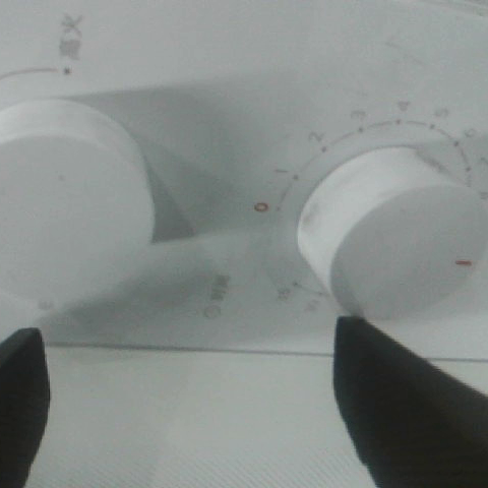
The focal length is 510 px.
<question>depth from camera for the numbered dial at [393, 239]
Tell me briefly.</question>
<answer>From the lens, the numbered dial at [393, 239] is about 4in away.</answer>
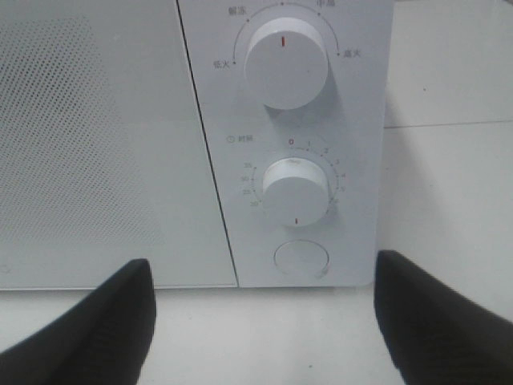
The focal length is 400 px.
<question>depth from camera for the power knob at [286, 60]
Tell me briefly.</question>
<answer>From the lens, the power knob at [286, 60] is about 7in away.</answer>
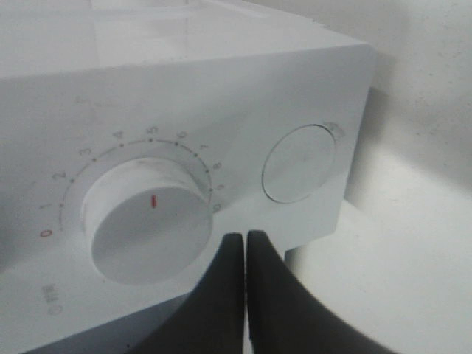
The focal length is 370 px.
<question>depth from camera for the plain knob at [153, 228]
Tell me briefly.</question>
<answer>From the lens, the plain knob at [153, 228] is about 4in away.</answer>
